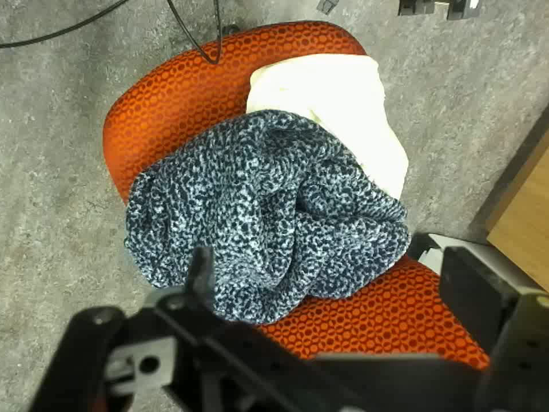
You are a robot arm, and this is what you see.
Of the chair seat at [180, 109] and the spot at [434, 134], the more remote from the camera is the spot at [434, 134].
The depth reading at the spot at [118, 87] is 1154 mm.
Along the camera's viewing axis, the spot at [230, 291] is 702 mm out.
